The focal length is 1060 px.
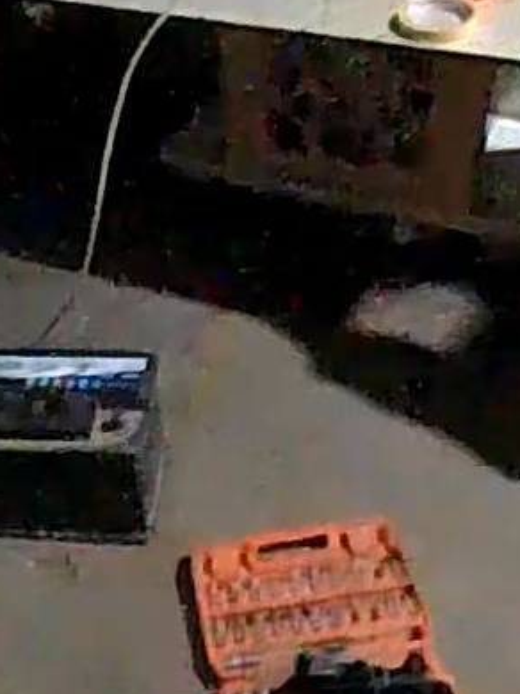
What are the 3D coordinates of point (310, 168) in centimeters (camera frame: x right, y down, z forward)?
(7.3, -26.7, 166.8)

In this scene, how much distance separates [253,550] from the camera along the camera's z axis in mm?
1273

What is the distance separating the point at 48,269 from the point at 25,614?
29.07 inches

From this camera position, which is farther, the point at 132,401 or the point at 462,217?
the point at 462,217

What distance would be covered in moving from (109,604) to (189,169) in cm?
69.8

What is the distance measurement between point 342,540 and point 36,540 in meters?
0.389

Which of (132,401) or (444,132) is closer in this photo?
(132,401)

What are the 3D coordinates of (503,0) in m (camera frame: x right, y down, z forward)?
(0.274, -0.392, 1.310)

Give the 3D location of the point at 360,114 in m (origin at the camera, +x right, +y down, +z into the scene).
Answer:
(0.143, -0.335, 1.630)

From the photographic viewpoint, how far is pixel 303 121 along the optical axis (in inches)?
64.11

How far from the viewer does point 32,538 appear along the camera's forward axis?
1331 mm

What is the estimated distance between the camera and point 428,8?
1.305m

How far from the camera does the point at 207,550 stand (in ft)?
4.171

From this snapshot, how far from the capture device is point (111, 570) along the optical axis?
1.282 m

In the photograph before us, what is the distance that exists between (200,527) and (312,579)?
0.562 feet

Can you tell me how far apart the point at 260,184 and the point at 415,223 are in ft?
0.809

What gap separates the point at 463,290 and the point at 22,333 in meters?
0.731

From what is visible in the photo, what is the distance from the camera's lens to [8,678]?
117.9 cm

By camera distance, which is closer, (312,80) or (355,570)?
(355,570)

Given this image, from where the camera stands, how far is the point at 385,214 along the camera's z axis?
1.702 m

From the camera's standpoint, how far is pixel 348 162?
1.663 meters
